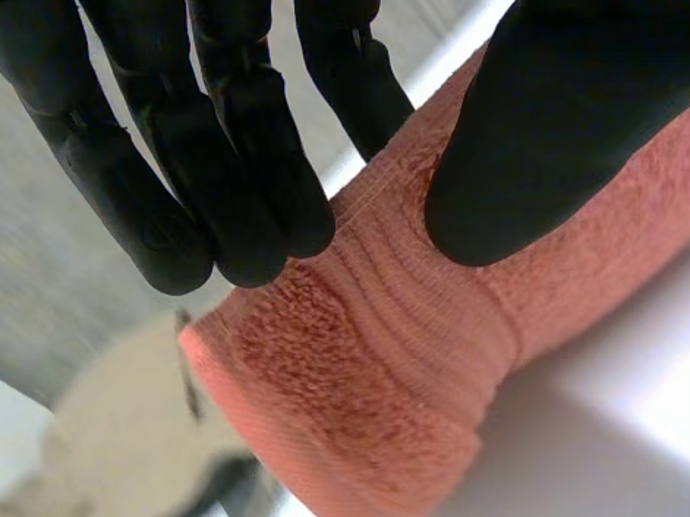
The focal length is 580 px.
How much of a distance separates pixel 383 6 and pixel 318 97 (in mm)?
113

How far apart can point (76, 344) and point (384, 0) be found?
1.535 ft

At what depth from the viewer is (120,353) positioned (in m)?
0.406

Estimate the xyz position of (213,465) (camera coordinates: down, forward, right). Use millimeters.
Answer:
(107, 289, -68)

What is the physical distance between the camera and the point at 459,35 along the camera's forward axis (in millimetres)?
623

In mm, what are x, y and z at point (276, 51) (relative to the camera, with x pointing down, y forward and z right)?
(-201, 571, -68)

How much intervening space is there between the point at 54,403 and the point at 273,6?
45.1cm

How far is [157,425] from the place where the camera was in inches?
13.17

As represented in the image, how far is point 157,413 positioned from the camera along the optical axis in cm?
34.0

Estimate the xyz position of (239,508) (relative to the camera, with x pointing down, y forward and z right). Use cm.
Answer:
(12.7, 28.2, -5.3)

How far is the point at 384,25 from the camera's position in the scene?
0.605 meters

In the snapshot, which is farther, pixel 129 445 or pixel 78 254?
pixel 78 254

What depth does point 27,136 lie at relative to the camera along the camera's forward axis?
0.510 metres

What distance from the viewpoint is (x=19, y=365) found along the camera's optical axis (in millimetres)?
545

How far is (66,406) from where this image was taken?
0.414 meters

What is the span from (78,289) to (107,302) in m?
0.031

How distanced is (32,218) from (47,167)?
0.050m

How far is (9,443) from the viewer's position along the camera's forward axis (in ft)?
1.537

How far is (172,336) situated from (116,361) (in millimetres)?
59
